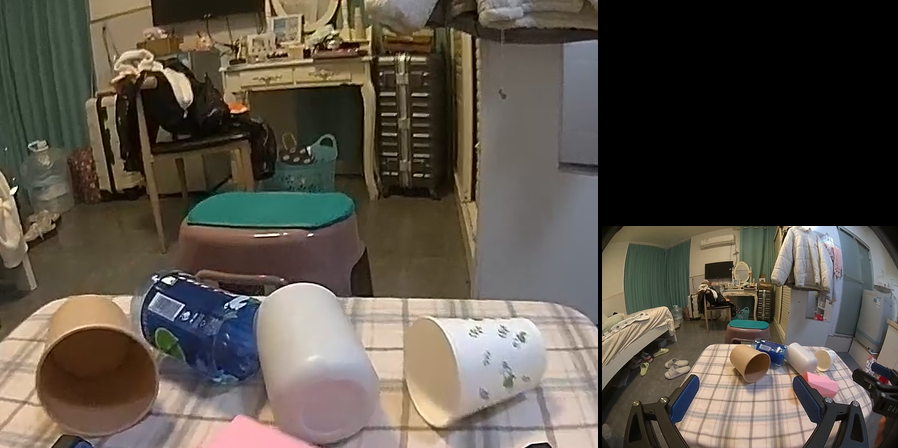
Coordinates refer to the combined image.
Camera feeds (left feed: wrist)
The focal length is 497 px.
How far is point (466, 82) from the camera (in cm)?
182.2
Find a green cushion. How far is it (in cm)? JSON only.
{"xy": [271, 211], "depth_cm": 88.6}
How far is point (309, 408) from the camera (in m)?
0.294
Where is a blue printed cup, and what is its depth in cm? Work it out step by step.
Location: (203, 333)
Endpoints: (189, 366), (215, 287)
Apparent size = sqrt((215 - 189)^2 + (366 - 287)^2) = 83 px
Real size ≈ 6.3 cm
Distance = focal length * real size / apparent size = 497 * 6.3 / 83 = 37.7 cm
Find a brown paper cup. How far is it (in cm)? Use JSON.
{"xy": [95, 370], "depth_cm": 39.3}
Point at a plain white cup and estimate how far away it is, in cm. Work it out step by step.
Location: (318, 361)
Endpoints: (265, 386), (360, 342)
Apparent size = sqrt((360 - 265)^2 + (386 - 342)^2) = 105 px
Real size ≈ 6.5 cm
Distance = focal length * real size / apparent size = 497 * 6.5 / 105 = 30.8 cm
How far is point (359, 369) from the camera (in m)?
0.293
